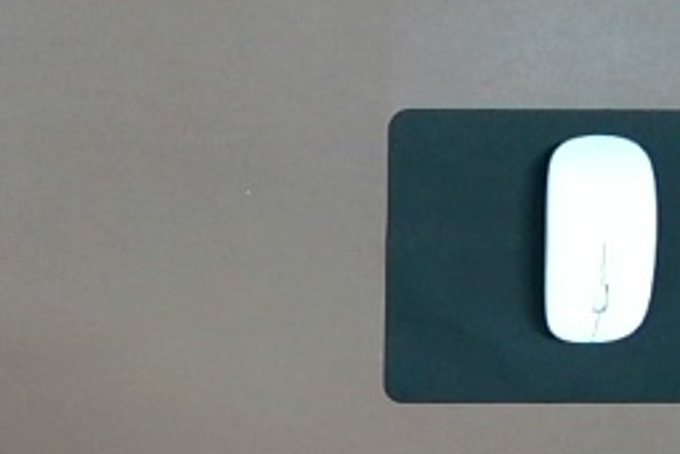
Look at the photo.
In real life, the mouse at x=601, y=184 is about 0.111 meters long.
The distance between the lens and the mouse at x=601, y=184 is 0.552 meters.
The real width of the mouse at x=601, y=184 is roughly 0.059 meters.
